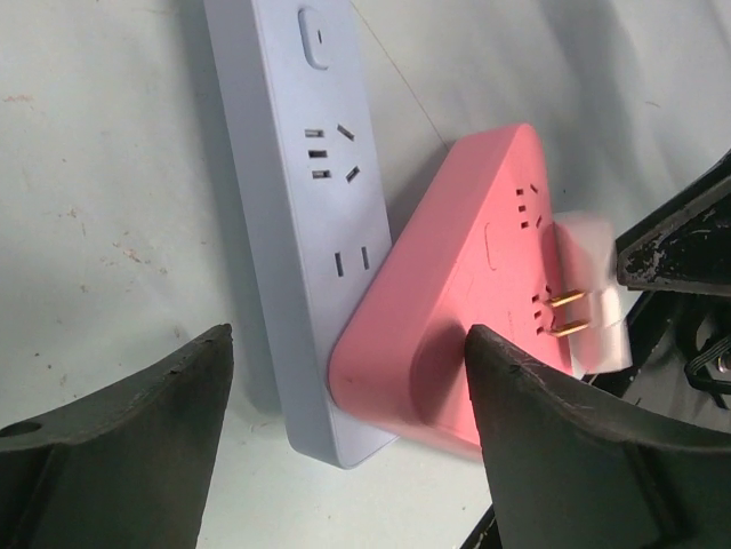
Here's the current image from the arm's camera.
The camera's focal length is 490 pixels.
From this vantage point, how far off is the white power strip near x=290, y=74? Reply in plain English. Depth: 14.8 centimetres.
